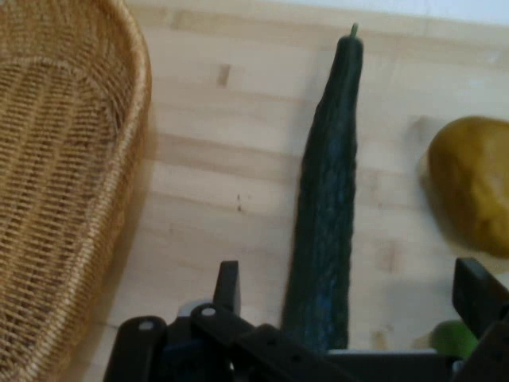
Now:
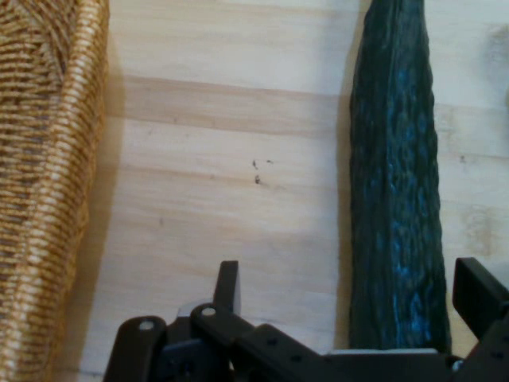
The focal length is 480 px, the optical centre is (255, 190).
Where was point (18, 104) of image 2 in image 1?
[86, 146]
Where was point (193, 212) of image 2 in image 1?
[193, 226]
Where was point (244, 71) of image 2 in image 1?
[239, 135]
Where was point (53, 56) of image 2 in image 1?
[113, 116]
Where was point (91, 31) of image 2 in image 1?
[139, 108]
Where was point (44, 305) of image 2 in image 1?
[94, 263]
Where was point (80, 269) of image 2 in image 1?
[114, 258]
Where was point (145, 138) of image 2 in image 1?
[167, 175]
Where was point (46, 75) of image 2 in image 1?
[107, 128]
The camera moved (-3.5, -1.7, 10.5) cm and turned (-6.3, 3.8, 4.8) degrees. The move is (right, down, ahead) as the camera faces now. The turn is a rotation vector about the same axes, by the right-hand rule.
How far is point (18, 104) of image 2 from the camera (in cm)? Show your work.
Same point in image 1: (86, 146)
Lens distortion: small
With the camera's turn undone = (86, 146) rotated by (6.3, -3.8, -4.8) degrees = (41, 107)
Disparity in x = 41 - 18 = 23 px
Pixels from centre = 41 - 255 = -214 px
Depth = (focal length × move right - pixels from centre × move ahead) / disparity = (480 × (-3.5) - (-214) × 10.5) / 23 = (-1680 - (-2247)) / 23 = 567 / 23 = 24.7 cm
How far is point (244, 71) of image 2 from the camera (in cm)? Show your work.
Same point in image 1: (239, 135)
Lens distortion: small
With the camera's turn undone = (239, 135) rotated by (6.3, -3.8, -4.8) degrees = (200, 83)
Disparity in x = 200 - 244 = -44 px
Pixels from centre = 200 - 255 = -55 px
Depth = (focal length × move right - pixels from centre × move ahead) / disparity = (480 × (-3.5) - (-55) × 10.5) / (-44) = (-1680 - (-577.5)) / (-44) = -1102.5 / (-44) = 25.1 cm
